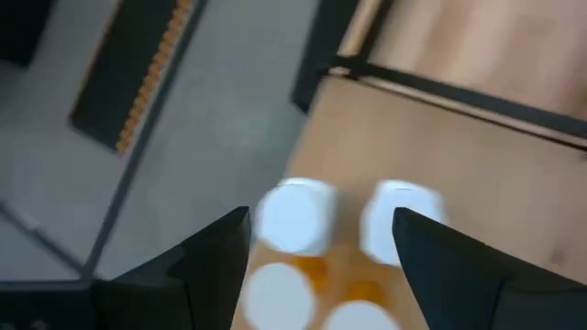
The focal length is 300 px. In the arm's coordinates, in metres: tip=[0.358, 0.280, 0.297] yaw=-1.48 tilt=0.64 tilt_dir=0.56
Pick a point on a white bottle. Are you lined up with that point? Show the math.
White bottle: pixel (298, 206)
Spot straight below the gripper: (364, 225)
Error right in the image ≈ -0.027 m
Error up in the image ≈ 0.010 m
Image right, in the arm's axes = (cos(yaw), sin(yaw)) = (cos(-1.48), sin(-1.48)) = (0.091, -0.996)
Image up, in the arm's axes = (-sin(yaw), cos(yaw)) = (0.996, 0.091)
Move = error right × image right + error up × image up = -0.027 × (0.091, -0.996) + 0.010 × (0.996, 0.091) = (0.008, 0.028) m
Target = tip + move = (0.358, 0.280) + (0.008, 0.028) = (0.366, 0.308) m
Length of the move = √(0.008² + 0.028²) = 0.029 m
Lined up (within 0.02 m)? 0.029 ≥ 0.02, so no
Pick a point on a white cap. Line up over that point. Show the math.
White cap: pixel (280, 299)
Spot straight below the gripper: (364, 225)
Error right in the image ≈ -0.047 m
Error up in the image ≈ -0.046 m
Image right, in the arm's axes = (cos(yaw), sin(yaw)) = (cos(-1.48), sin(-1.48)) = (0.091, -0.996)
Image up, in the arm's axes = (-sin(yaw), cos(yaw)) = (0.996, 0.091)
Move = error right × image right + error up × image up = -0.047 × (0.091, -0.996) + (-0.046) × (0.996, 0.091) = (-0.050, 0.043) m
Target = tip + move = (0.358, 0.280) + (-0.050, 0.043) = (0.308, 0.323) m
Length of the move = √((-0.050)² + 0.043²) = 0.066 m
Lined up to begin with (within 0.02 m)? 0.066 ≥ 0.02, so no
